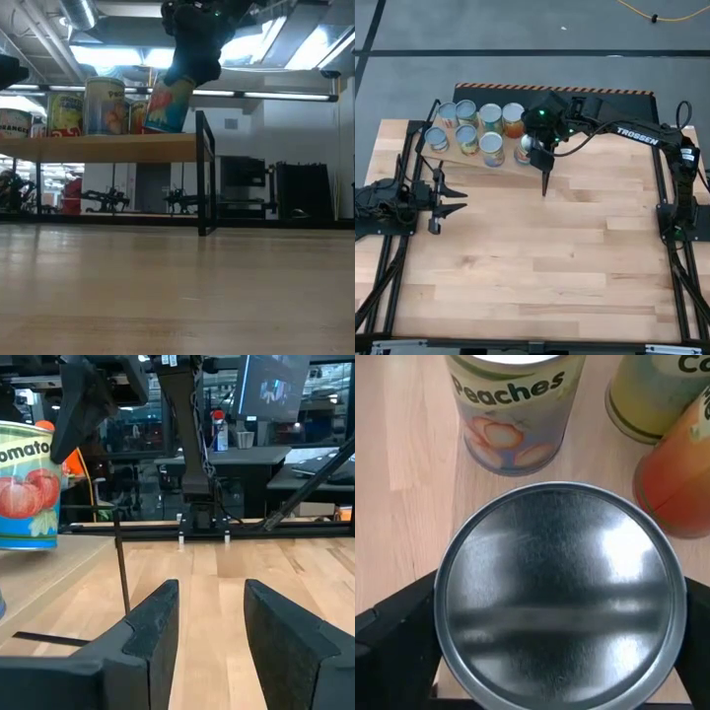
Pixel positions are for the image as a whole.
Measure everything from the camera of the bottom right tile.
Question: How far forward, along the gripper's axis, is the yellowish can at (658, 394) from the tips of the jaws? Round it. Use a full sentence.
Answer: The gripper's remaining advance to be level with the yellowish can at (658, 394) is 10 cm.

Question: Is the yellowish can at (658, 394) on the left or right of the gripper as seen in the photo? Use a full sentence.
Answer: In the photo, the yellowish can at (658, 394) is found to the right of the gripper.

